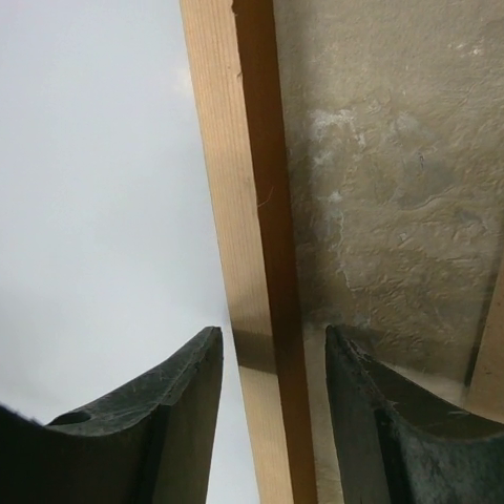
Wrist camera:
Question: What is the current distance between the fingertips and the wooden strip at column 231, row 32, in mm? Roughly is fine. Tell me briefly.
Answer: Approximately 90 millimeters.

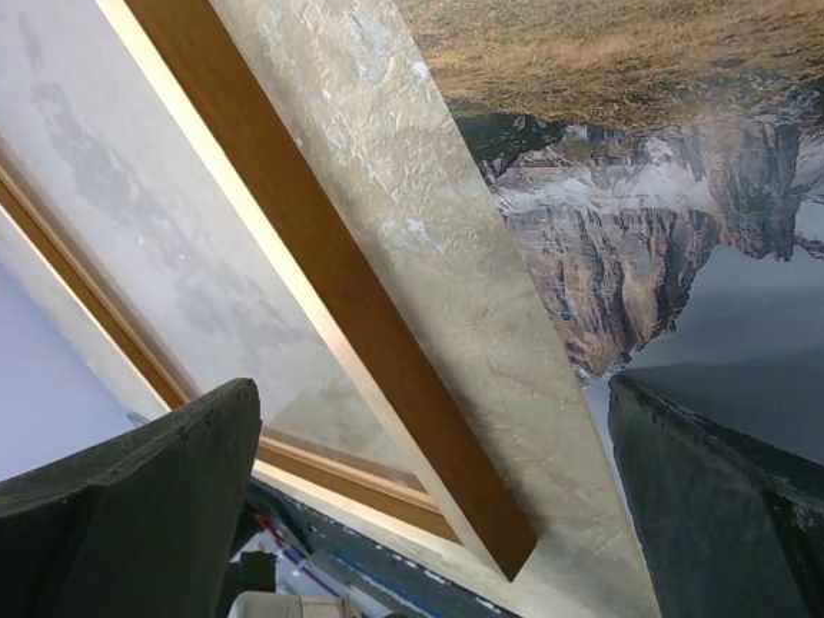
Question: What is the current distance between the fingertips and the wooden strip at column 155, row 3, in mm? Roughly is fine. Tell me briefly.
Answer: Approximately 119 millimeters.

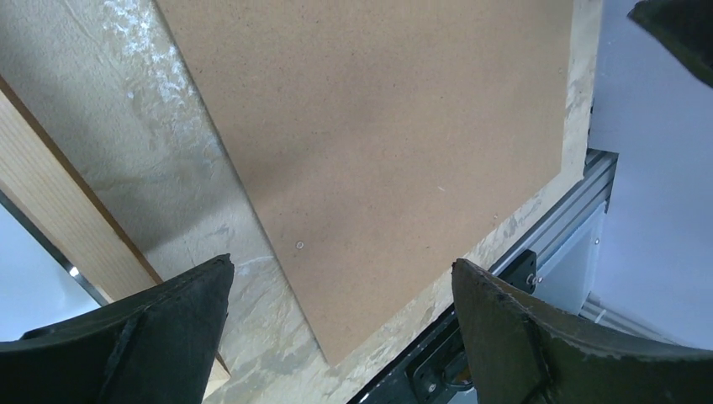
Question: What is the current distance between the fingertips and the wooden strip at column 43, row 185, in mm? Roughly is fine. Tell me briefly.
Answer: Approximately 105 millimeters.

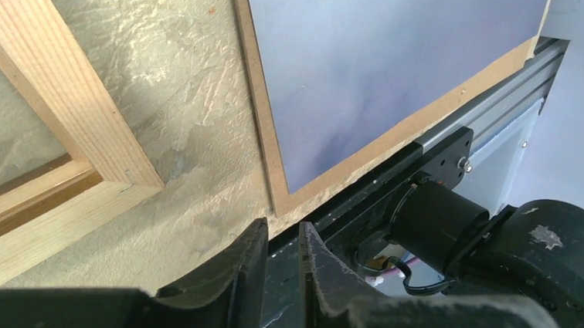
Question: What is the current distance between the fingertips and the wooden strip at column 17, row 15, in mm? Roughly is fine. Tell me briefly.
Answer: Approximately 111 millimeters.

